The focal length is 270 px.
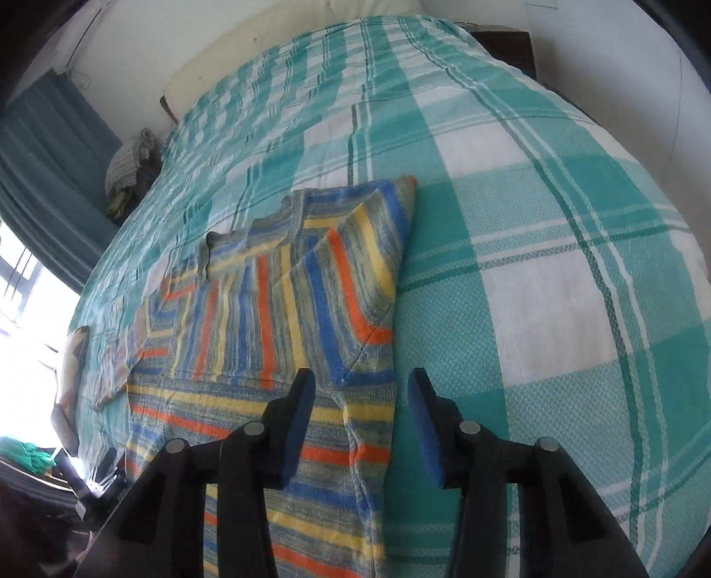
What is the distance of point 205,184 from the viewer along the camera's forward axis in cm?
50.8

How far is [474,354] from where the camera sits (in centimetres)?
13.9

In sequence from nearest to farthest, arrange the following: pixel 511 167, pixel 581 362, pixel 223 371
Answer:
pixel 581 362, pixel 511 167, pixel 223 371

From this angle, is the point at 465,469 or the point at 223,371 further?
the point at 223,371

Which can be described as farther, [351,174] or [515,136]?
[351,174]

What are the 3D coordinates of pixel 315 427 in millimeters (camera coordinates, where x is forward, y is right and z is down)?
(154, -26, 74)

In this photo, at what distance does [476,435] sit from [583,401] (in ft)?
0.276

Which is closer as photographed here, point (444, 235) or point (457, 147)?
point (444, 235)

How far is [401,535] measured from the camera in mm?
109

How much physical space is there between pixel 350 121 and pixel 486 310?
32.7 centimetres

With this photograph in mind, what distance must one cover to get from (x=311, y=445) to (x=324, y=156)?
0.994 ft

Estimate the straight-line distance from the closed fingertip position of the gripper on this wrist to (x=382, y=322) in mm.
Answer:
47

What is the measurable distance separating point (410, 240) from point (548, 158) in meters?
0.143

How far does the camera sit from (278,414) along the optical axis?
85 millimetres

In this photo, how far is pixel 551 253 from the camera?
138 millimetres

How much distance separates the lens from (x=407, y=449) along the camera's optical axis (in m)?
0.133

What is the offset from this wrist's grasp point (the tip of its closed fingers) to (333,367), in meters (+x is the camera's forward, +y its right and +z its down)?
(0.039, -0.017, 0.001)

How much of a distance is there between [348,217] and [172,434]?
0.851 ft

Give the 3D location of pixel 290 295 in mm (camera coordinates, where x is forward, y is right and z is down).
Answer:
(213, -54, -9)

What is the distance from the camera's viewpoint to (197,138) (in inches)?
39.72

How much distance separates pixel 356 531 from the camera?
4.50 inches

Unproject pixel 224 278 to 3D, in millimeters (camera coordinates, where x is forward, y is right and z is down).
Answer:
(265, -142, -28)

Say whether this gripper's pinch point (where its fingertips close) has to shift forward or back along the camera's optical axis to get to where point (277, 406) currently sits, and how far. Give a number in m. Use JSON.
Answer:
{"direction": "back", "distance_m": 0.039}

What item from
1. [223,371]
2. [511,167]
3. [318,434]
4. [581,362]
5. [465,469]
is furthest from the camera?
[223,371]

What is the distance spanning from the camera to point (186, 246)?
1.195ft

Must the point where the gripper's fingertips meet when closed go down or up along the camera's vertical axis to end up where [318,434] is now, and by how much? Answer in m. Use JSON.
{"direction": "down", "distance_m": 0.040}

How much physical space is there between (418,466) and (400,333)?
0.079m
